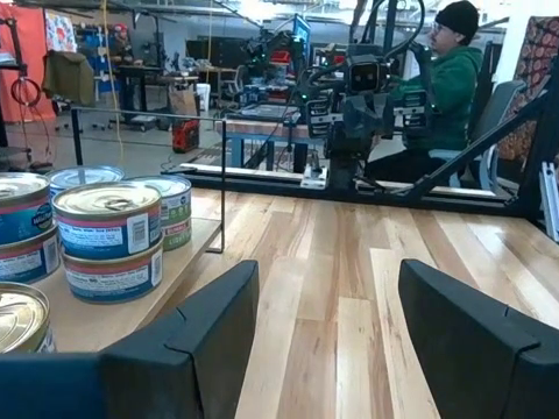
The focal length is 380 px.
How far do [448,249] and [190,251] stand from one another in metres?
0.374

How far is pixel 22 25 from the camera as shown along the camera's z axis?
3.882 metres

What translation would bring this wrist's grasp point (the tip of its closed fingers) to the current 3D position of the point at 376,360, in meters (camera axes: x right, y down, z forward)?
(0.072, 0.116, 0.224)

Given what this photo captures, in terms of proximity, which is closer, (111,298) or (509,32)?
(111,298)

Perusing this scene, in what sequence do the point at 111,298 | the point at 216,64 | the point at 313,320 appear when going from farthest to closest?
the point at 216,64 > the point at 313,320 > the point at 111,298

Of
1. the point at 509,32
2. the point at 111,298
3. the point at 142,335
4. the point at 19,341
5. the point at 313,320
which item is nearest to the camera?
the point at 142,335

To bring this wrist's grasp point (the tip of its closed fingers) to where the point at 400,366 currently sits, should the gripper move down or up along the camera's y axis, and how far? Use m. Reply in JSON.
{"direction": "down", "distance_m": 0.118}

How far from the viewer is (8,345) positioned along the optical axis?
19.3 cm

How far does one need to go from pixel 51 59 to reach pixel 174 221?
14.662ft

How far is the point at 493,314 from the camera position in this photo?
0.225 ft

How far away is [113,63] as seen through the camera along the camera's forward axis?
437.4cm

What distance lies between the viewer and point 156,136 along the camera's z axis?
4.518 metres

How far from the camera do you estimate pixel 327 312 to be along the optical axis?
39.8cm

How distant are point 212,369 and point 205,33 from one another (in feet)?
15.166

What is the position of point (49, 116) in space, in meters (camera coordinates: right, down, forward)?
(-2.505, -1.010, 4.237)

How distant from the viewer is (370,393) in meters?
0.296

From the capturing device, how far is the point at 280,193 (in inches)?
30.14

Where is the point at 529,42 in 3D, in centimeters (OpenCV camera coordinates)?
(200.1, -134.0, 290.2)

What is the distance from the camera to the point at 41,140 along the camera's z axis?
4.084m

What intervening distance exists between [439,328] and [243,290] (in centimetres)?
4.4

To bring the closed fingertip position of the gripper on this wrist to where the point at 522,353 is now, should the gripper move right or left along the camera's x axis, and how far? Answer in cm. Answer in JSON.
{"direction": "right", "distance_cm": 2.2}

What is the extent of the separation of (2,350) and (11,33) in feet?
15.519

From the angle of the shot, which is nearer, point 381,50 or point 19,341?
point 19,341

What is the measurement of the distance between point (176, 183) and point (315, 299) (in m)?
0.210

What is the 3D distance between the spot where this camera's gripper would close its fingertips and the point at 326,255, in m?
0.422

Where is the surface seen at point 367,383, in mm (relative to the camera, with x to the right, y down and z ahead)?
(73, 144, 307)
